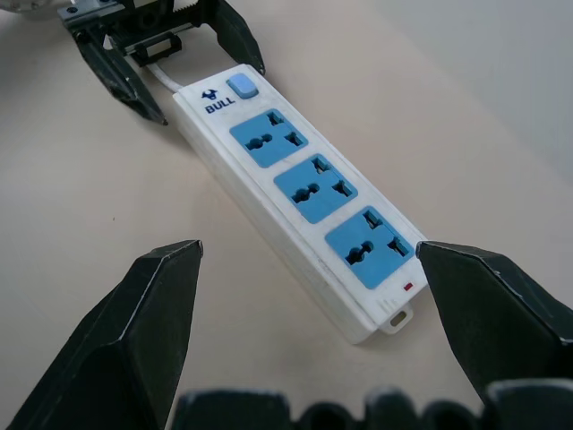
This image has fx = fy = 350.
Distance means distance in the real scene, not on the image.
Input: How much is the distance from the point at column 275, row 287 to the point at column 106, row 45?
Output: It comes to 0.19 m.
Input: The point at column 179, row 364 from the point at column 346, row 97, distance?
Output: Straight line: 0.24 m.
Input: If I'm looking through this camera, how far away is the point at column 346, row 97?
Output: Looks like 0.27 m.
